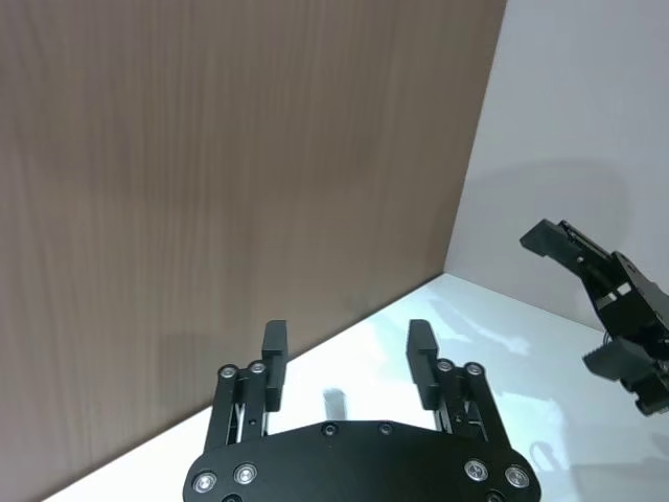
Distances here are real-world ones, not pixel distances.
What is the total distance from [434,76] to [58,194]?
0.43m

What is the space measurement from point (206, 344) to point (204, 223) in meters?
0.12

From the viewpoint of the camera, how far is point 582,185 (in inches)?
24.71

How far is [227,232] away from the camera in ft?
1.07

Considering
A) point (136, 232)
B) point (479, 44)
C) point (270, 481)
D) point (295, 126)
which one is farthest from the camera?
point (479, 44)

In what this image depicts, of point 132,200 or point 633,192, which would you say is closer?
point 132,200

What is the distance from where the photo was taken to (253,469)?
0.10 m

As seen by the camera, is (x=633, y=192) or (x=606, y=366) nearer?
(x=606, y=366)

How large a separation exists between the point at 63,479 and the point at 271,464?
0.30 metres

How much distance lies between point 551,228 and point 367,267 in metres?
0.29

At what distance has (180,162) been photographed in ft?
0.90

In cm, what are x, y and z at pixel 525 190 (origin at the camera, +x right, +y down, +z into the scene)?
(31.5, -10.8, 67.9)

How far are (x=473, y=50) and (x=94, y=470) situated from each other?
2.094ft

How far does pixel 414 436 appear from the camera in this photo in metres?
0.10

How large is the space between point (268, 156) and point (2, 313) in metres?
0.20

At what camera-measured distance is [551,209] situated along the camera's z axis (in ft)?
2.18

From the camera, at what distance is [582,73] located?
0.59m

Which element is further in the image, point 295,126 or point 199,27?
point 295,126

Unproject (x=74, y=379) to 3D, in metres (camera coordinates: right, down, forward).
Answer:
(-0.176, 0.083, 0.276)

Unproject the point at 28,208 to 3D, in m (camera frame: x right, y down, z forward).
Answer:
(-0.163, -0.025, 0.217)

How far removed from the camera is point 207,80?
0.27 meters

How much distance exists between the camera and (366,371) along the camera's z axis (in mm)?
487

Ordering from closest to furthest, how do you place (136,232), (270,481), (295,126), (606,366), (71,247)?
(270,481)
(606,366)
(71,247)
(136,232)
(295,126)
